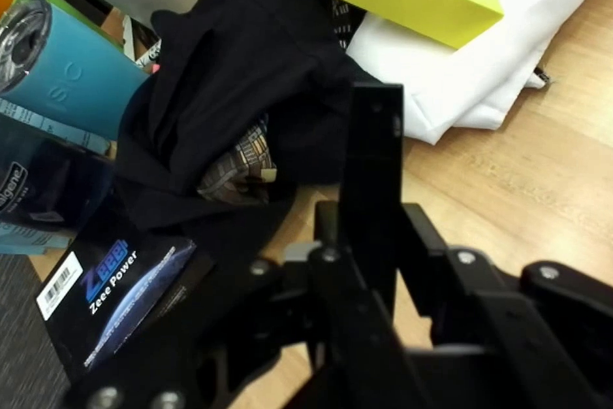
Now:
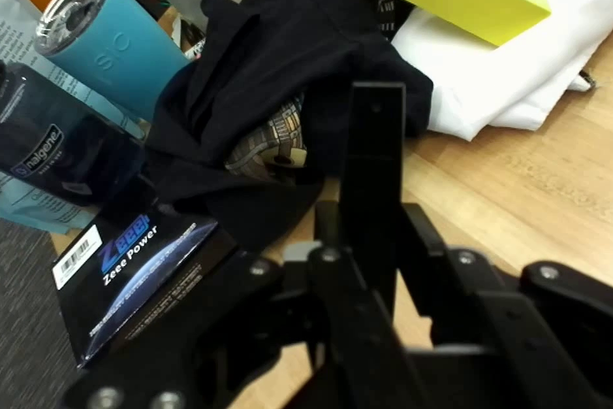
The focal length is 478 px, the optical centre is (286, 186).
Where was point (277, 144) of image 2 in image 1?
[247, 168]
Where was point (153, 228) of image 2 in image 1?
[132, 253]
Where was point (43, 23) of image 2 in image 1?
out of view
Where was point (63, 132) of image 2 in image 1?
[26, 167]
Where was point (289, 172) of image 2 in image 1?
[262, 186]
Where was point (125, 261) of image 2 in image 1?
[109, 288]
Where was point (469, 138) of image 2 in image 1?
[433, 142]
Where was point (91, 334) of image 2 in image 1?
[86, 364]
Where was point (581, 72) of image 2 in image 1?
[535, 70]
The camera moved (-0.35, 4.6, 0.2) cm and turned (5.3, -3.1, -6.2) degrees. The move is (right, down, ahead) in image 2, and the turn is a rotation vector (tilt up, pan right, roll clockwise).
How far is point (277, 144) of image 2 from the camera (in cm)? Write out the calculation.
Match in image 1: (247, 168)
Lens distortion: small
Corrected for the turn = (247, 168) rotated by (-5.3, 3.1, 6.2) degrees = (273, 209)
Shift in y = 209 − 144 = 65 px
Pixels from centre = 209 − 186 = 23 px
Depth = (focal length × move down − pixels from centre × move ahead) ÷ shift = (478 × 4.6 − 23 × 0.2) ÷ 65 = (2198.8 − 4.6) ÷ 65 = 2194.2 ÷ 65 = 33.8 cm
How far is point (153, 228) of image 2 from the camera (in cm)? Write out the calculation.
Match in image 1: (132, 253)
Lens distortion: small
Corrected for the turn = (132, 253) rotated by (-5.3, 3.1, 6.2) degrees = (149, 281)
Shift in y = 281 − 228 = 53 px
Pixels from centre = 281 − 186 = 95 px
Depth = (focal length × move down − pixels from centre × move ahead) ÷ shift = (478 × 4.6 − 95 × 0.2) ÷ 53 = (2198.8 − 19) ÷ 53 = 2179.8 ÷ 53 = 41.1 cm
